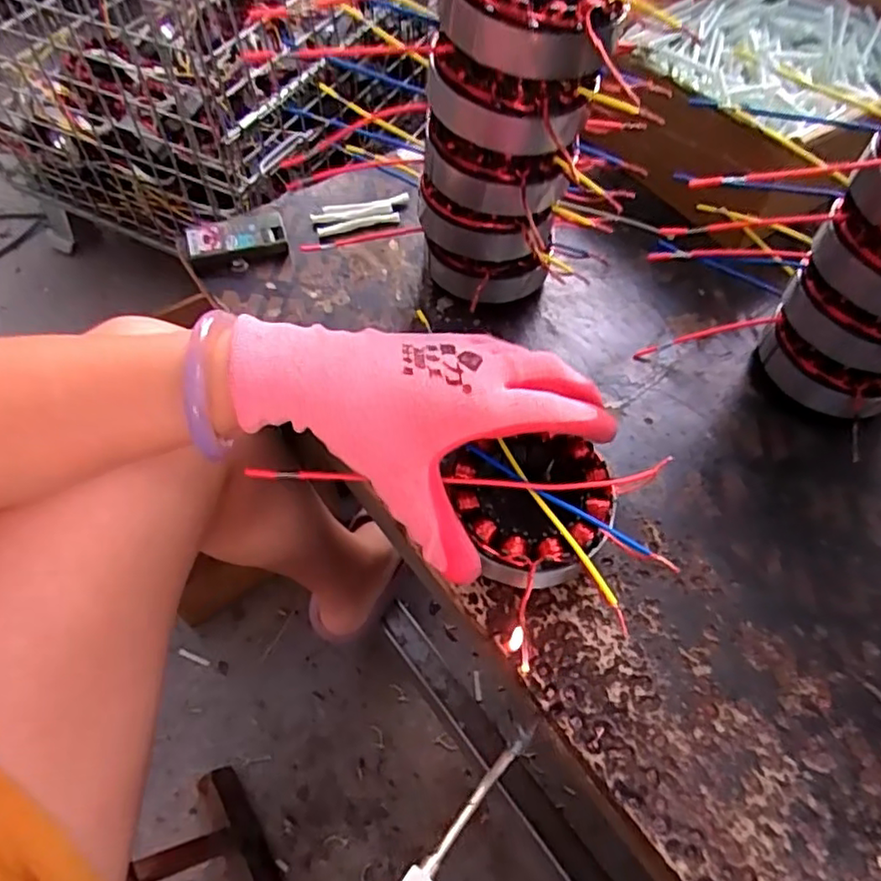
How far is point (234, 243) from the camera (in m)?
0.44
